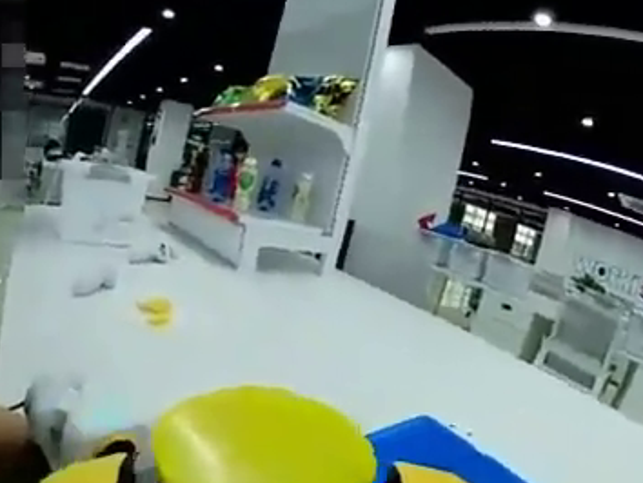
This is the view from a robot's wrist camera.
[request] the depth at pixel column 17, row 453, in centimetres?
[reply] 20.0 centimetres
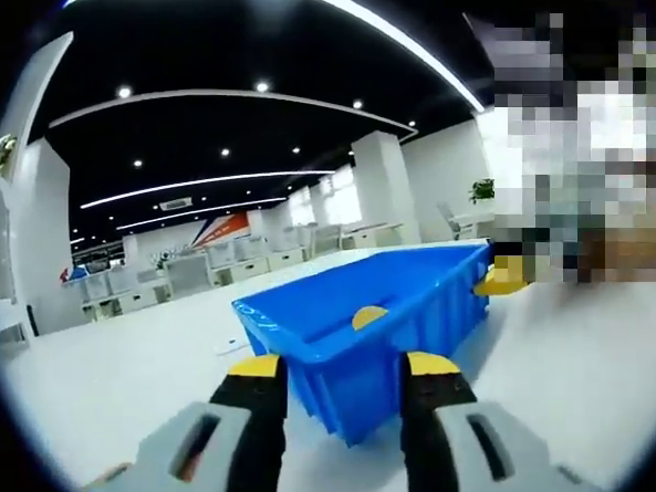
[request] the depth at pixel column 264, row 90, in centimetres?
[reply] 223.4 centimetres
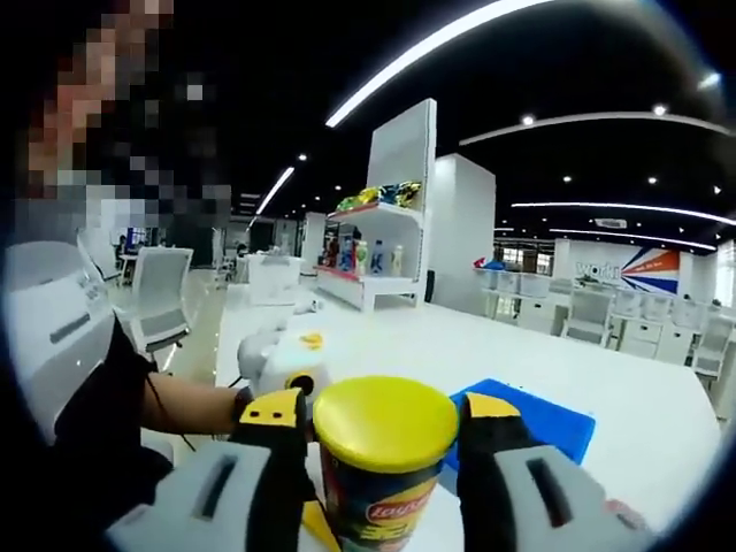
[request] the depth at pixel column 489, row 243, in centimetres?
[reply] 321.2 centimetres
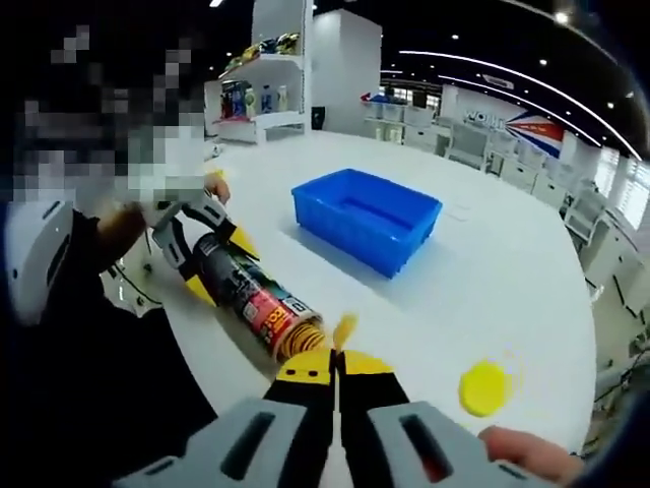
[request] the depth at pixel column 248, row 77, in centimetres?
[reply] 110.6 centimetres
